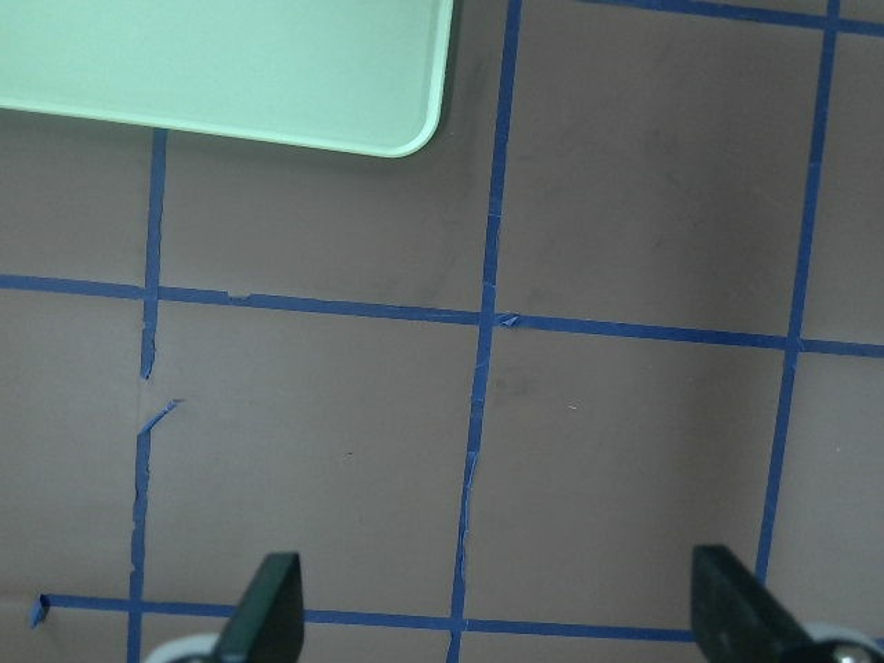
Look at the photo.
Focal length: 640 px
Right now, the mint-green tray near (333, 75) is 39 cm from the gripper tips.
